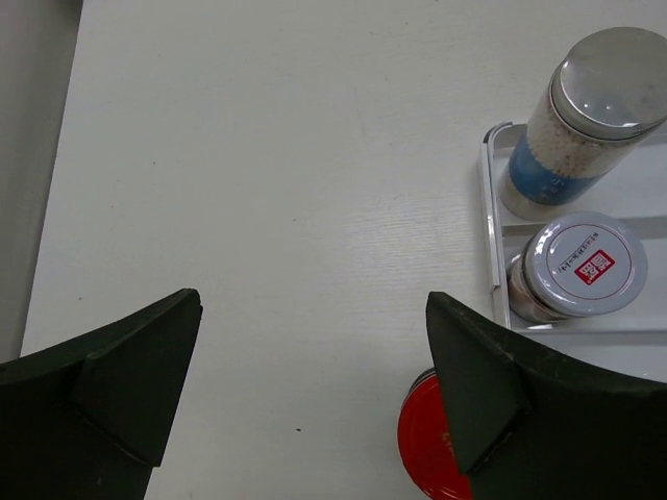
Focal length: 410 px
Does the point at (114, 352) or the point at (322, 128) sit farther from the camera? Answer: the point at (322, 128)
Find the depth of the point at (98, 454). Answer: approx. 86 mm
quick q: the point at (151, 136) farther from cam than the point at (188, 460)? Yes or no? Answer: yes
How far does the camera sit from the point at (365, 221)? Answer: approx. 378 mm
depth from camera for the point at (613, 294) Answer: approx. 226 mm
